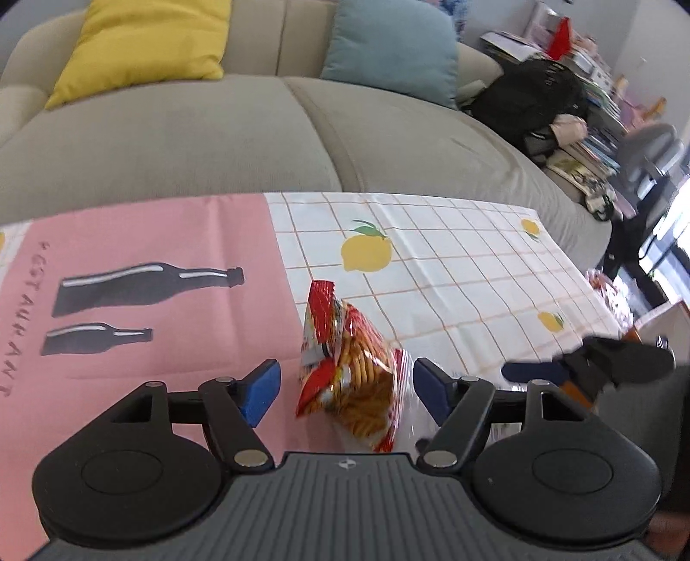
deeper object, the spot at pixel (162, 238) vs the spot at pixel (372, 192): the spot at pixel (372, 192)
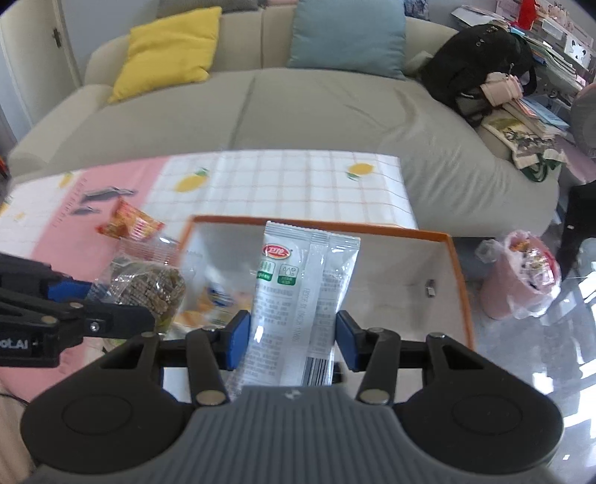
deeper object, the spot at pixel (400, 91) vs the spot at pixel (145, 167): the spot at pixel (400, 91)
